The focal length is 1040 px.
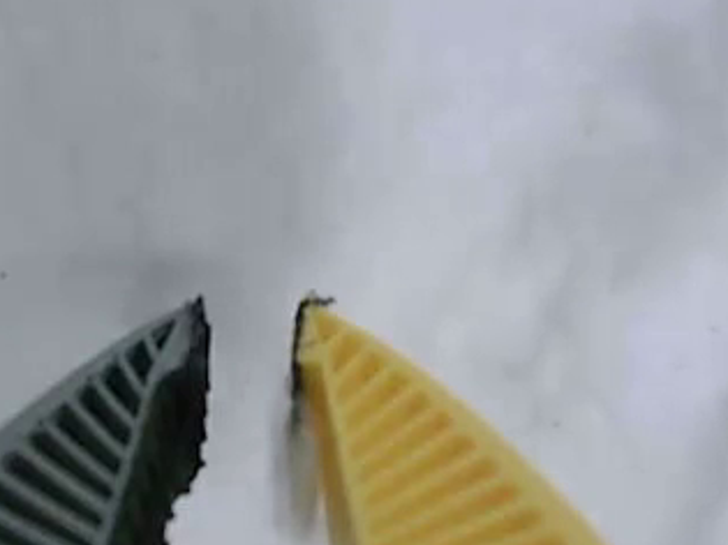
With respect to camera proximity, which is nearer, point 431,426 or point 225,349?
point 431,426

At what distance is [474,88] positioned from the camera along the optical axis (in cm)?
13.9

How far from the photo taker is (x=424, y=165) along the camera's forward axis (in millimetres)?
139

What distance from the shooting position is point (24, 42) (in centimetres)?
13.1

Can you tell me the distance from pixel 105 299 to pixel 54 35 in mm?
35

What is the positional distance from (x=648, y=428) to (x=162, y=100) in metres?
0.08

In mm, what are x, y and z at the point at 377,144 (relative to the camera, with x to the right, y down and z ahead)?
(2, -17, 138)

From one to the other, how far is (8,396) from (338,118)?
0.06m

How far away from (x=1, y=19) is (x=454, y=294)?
0.07 meters

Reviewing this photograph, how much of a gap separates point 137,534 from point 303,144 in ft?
0.19

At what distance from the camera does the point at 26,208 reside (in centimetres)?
13.4

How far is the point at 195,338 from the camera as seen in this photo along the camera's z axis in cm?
12.2

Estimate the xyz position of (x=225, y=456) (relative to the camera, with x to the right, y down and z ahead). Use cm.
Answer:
(-1.9, 2.5, 14.2)

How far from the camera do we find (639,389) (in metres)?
0.15

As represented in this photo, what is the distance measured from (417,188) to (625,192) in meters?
0.03

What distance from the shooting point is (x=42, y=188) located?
0.439 feet

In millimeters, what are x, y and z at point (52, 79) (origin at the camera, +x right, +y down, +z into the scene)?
(-41, -25, 132)

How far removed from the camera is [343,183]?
13.9cm

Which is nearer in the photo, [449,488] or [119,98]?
[449,488]

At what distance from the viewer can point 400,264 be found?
14.1 cm

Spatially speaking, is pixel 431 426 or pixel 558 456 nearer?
pixel 431 426
